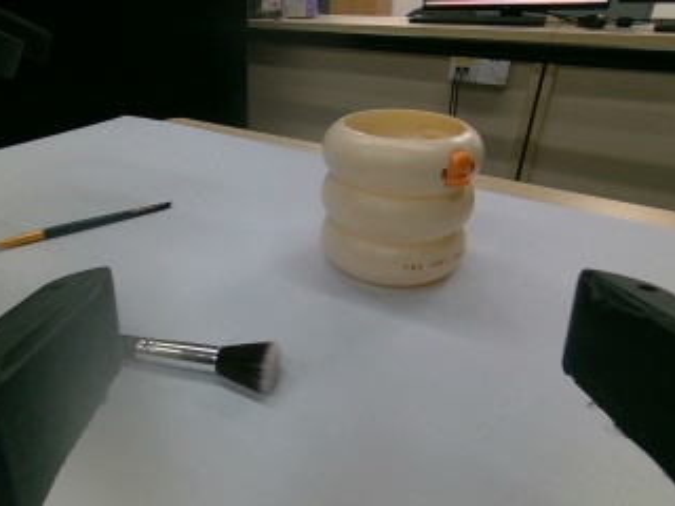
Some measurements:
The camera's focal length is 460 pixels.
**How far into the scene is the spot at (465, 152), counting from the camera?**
267 millimetres

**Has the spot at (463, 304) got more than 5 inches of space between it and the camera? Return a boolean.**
true

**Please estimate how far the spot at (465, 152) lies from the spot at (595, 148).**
1357 millimetres

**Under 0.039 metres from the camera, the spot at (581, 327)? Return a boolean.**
false

